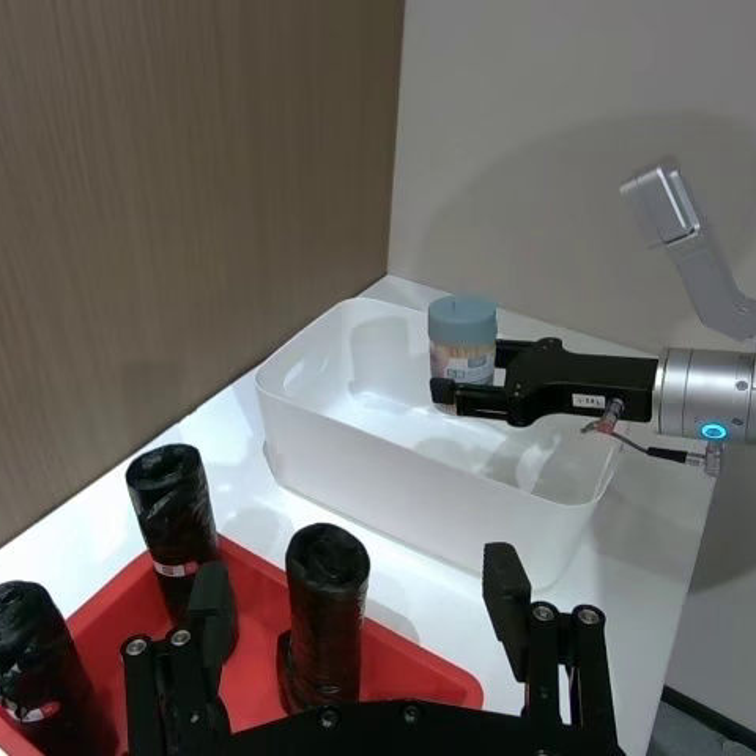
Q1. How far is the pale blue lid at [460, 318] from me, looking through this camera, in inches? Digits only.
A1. 17.4

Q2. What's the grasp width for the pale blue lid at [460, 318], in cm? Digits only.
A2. 4.7

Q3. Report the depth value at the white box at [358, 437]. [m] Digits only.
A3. 0.494

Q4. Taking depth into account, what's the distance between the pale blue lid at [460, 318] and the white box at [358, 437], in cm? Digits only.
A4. 12.6

